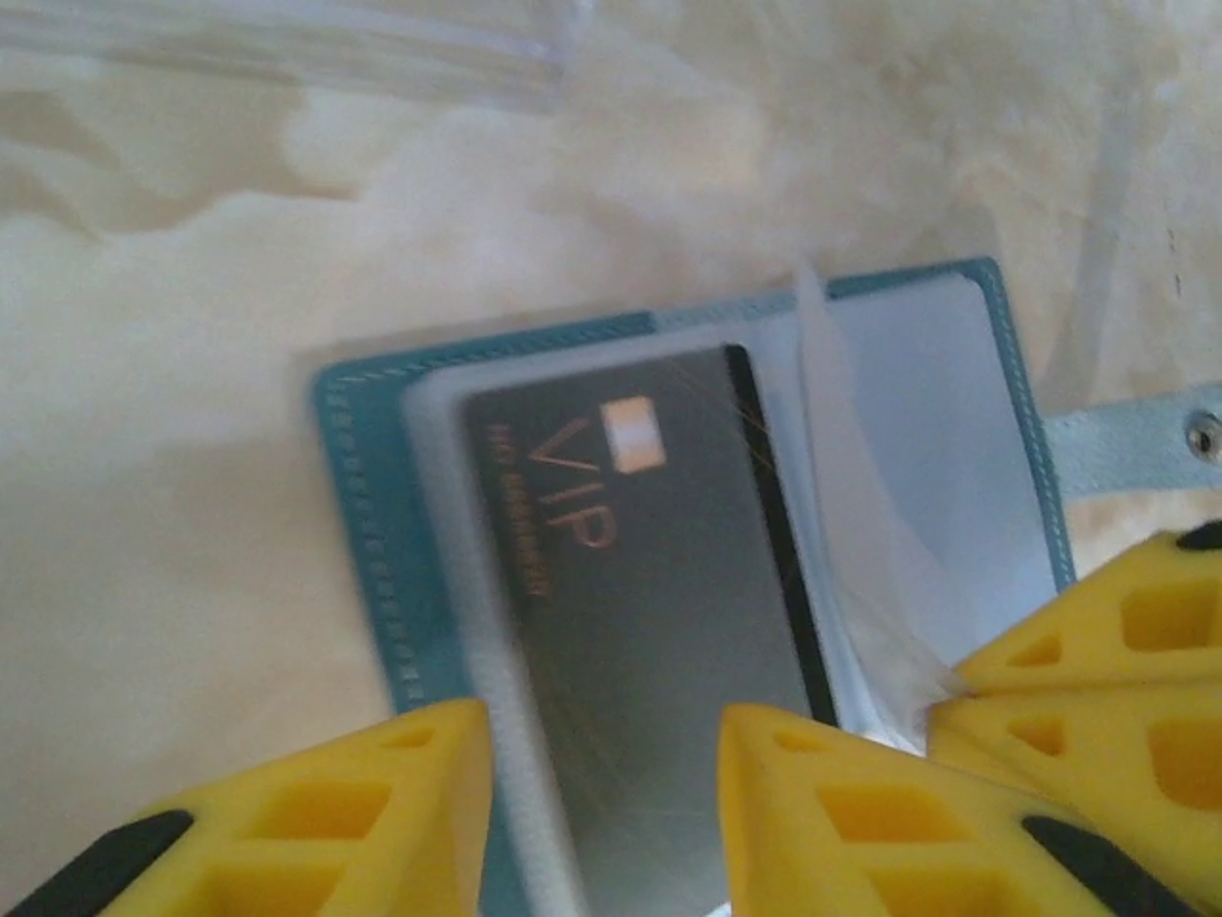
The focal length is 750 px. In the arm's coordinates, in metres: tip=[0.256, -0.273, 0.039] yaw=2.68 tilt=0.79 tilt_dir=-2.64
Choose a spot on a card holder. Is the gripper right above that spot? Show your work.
Card holder: at (363, 497)
Going straight down, the gripper lands at: (541, 718)
Gap right in the image ≈ -0.026 m
Gap up in the image ≈ 0.030 m
Image right, in the arm's axes = (cos(yaw), sin(yaw)) = (cos(2.68), sin(2.68)) = (-0.895, 0.445)
Image up, in the arm's axes = (-sin(yaw), cos(yaw)) = (-0.445, -0.895)
Move = gap right * image right + gap up * image up = -0.026 * (-0.895, 0.445) + 0.030 * (-0.445, -0.895) = (0.010, -0.038) m
Goal = tip + move = (0.256, -0.273) + (0.010, -0.038) = (0.266, -0.311) m
Distance to move = sqrt(0.010^2 + (-0.038)^2) = 0.039 m
Lined up (within 0.02 m)? 0.039 >= 0.02, so no
